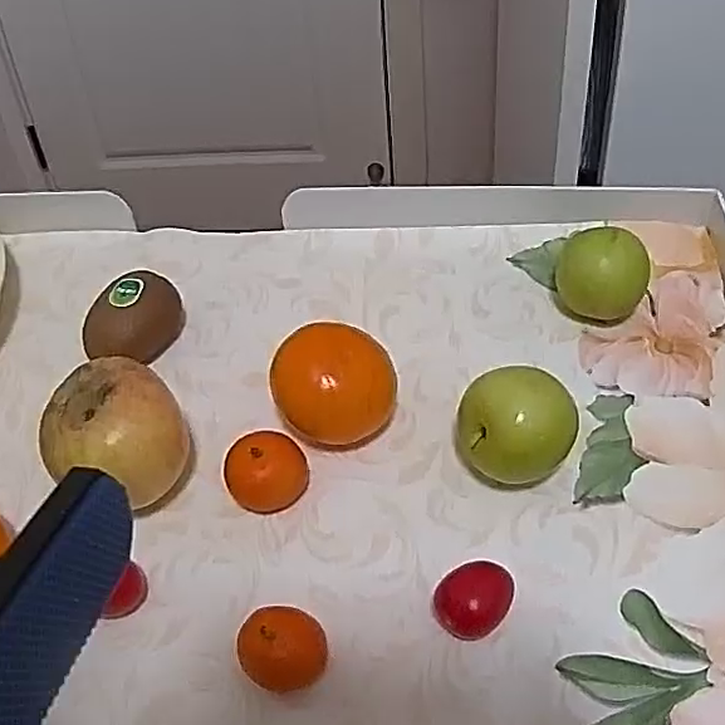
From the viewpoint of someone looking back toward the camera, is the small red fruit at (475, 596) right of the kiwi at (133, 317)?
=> no
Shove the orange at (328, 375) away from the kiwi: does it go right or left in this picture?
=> right
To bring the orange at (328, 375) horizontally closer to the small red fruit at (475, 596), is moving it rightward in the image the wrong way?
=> no
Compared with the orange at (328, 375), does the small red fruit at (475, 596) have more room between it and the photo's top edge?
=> yes
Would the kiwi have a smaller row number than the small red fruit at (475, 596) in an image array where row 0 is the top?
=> yes
